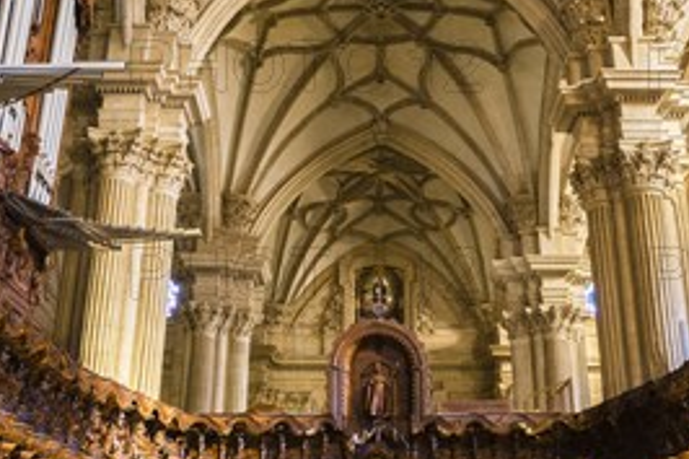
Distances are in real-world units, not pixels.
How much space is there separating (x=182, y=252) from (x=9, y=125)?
13183 mm

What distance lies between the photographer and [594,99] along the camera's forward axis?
47.5 feet

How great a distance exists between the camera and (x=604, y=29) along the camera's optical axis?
14.8 meters

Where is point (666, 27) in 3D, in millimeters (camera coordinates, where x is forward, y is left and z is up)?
(14352, -4858, 3039)

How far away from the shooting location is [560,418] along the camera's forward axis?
44.3 feet

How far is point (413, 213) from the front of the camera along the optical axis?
30.8 metres

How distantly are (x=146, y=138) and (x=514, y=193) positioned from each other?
11.4m

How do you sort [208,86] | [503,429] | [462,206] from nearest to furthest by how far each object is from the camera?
[503,429] → [208,86] → [462,206]

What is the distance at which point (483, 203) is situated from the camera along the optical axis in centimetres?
2416

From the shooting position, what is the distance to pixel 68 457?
1048 cm

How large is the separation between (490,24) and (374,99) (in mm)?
4265

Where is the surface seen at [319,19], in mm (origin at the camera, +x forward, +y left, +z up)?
(21783, 551, 4739)

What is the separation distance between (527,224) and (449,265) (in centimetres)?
870

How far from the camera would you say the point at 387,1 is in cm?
2128

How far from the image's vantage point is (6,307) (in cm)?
895

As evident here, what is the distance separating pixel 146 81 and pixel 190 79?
83 cm

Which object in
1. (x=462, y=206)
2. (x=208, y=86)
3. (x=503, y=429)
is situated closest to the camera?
(x=503, y=429)

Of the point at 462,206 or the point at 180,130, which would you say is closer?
the point at 180,130

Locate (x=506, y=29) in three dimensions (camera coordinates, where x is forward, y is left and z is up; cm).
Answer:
(2133, -360, 443)

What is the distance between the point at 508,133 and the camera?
76.2 ft

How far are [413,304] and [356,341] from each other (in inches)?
661

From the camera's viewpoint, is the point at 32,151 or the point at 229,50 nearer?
the point at 32,151

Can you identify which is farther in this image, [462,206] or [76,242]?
[462,206]
